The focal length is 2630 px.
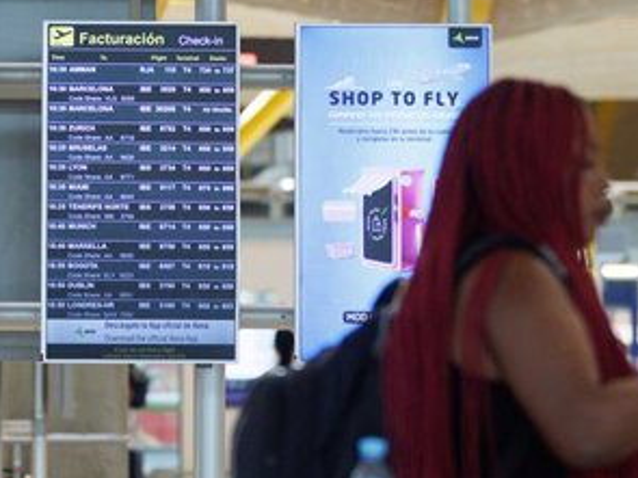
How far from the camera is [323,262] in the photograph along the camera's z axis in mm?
6701

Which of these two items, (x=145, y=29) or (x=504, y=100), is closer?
(x=504, y=100)

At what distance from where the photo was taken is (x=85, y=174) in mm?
6704

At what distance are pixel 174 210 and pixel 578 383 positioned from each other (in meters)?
3.34

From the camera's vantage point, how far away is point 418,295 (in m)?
3.54

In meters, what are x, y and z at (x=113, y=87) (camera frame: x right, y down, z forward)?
(-0.52, -0.39, 6.71)

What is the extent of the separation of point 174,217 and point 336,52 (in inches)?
23.2

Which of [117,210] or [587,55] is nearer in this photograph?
[117,210]

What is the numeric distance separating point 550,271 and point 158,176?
3267mm

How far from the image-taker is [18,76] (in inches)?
268

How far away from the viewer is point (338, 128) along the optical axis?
6731mm

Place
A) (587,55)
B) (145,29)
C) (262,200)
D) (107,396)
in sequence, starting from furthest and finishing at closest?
1. (262,200)
2. (587,55)
3. (107,396)
4. (145,29)

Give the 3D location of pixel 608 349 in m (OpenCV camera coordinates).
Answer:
(0.40, 0.15, 3.67)

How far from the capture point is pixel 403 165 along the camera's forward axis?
676 cm

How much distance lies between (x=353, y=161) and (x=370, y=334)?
3.17m

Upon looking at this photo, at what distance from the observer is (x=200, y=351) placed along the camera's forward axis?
6.65m

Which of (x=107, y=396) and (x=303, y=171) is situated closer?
(x=303, y=171)

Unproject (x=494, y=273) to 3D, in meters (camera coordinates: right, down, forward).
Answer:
(0.23, 0.05, 3.50)

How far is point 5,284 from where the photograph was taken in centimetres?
697

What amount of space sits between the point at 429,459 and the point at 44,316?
324 centimetres

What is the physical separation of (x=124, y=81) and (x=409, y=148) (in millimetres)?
751

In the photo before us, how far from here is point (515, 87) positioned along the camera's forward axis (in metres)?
3.63

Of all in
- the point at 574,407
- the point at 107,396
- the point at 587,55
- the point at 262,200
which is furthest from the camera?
the point at 262,200
